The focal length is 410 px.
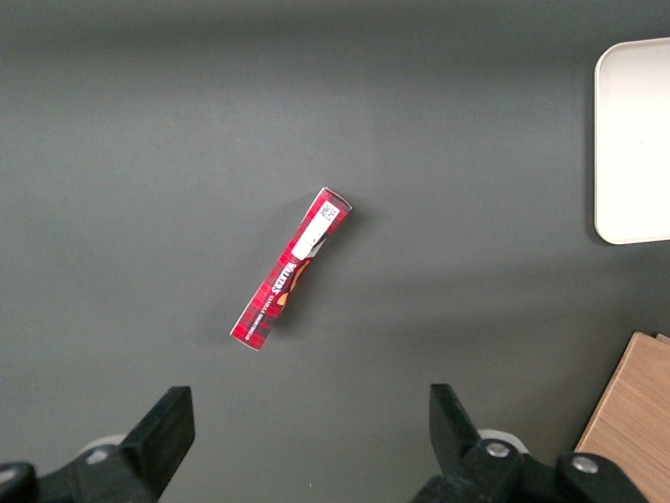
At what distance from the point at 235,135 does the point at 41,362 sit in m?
0.43

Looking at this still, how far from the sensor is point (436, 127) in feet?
1.76

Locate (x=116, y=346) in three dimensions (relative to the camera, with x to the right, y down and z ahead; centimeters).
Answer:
(-32.0, 12.9, 58.5)

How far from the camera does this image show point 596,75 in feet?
1.72

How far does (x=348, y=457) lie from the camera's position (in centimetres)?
61.9

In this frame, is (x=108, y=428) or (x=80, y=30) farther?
(x=108, y=428)

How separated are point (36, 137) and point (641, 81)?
0.80 m

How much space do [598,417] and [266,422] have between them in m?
0.49

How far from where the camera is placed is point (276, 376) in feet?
1.95

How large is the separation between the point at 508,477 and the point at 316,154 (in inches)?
19.51

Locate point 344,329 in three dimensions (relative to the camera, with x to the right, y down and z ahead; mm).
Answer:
(10, 104, 583)

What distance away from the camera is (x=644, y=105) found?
537 mm

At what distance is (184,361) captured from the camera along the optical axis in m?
0.59

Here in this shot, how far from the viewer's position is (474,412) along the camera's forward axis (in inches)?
24.60

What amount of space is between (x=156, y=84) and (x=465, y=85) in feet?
1.32

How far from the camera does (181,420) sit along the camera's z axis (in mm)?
129

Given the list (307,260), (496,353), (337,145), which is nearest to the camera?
(307,260)

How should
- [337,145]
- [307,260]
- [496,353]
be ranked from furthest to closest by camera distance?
[496,353]
[337,145]
[307,260]

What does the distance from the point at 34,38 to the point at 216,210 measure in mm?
310

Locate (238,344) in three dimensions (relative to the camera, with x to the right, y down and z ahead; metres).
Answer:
(-0.146, 0.128, 0.595)

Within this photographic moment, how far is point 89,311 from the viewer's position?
1.889 feet

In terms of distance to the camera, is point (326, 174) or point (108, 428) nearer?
point (326, 174)

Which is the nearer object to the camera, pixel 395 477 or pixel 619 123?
pixel 619 123
